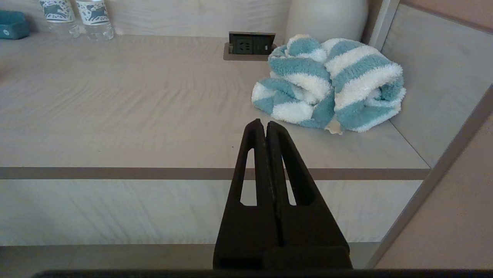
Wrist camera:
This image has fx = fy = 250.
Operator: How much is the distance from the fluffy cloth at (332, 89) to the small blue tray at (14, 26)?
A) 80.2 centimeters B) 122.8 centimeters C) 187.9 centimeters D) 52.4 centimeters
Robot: A
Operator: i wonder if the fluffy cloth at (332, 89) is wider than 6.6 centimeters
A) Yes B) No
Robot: A
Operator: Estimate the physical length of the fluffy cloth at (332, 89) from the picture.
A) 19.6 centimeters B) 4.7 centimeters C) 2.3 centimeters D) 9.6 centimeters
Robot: A
